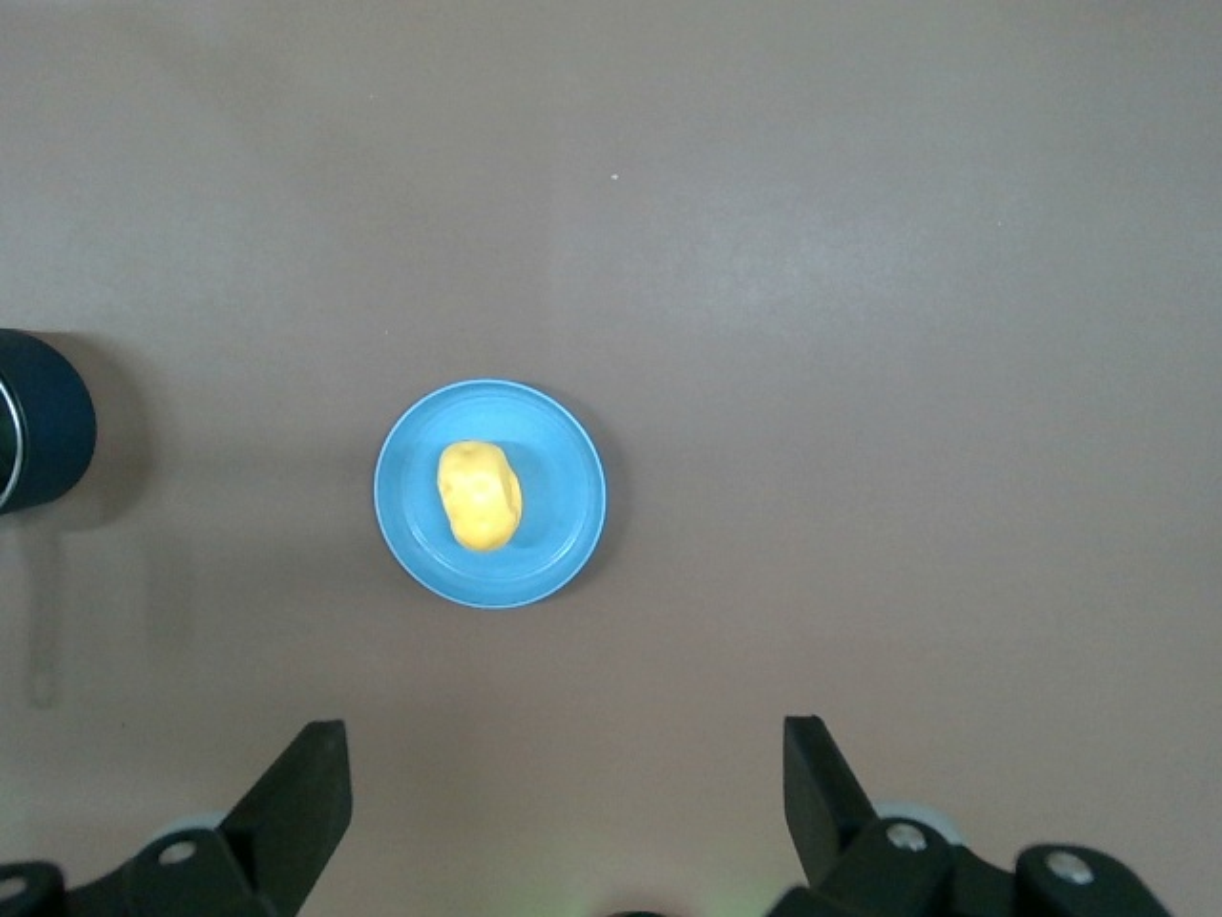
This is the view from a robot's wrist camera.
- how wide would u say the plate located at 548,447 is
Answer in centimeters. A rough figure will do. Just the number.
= 20
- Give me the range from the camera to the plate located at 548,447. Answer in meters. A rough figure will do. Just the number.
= 0.63
